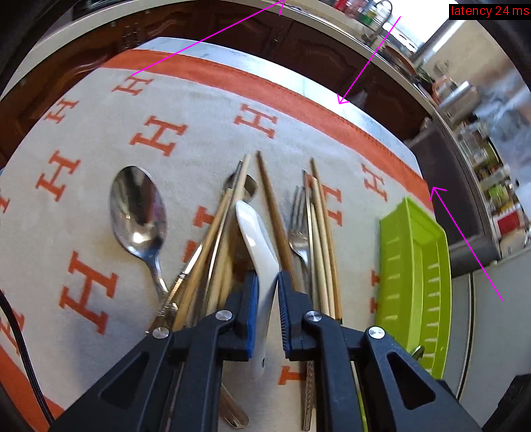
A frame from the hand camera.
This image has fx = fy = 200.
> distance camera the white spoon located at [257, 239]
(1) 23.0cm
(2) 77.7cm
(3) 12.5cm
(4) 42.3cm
(3)
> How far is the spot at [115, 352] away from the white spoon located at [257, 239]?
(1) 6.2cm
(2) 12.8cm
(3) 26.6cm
(2)
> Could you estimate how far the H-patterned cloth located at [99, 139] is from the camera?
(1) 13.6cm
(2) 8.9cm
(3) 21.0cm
(1)
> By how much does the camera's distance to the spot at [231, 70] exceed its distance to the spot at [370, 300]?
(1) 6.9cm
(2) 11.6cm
(1)
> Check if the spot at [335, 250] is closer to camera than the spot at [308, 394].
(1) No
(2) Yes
(1)
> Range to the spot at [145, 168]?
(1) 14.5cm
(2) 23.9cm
(1)
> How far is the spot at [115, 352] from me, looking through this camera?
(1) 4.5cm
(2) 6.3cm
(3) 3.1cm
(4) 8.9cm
(4)
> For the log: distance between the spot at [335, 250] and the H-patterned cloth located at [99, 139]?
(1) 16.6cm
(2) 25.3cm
(2)
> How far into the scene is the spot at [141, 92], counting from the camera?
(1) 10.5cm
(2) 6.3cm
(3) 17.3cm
(3)
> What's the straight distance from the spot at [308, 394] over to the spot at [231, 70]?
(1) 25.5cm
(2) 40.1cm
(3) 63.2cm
(2)
